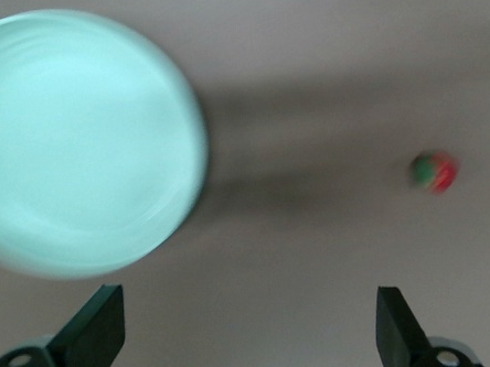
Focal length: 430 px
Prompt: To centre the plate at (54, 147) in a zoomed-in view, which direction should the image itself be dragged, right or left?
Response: right

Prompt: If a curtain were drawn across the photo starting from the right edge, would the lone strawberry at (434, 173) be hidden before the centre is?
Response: yes

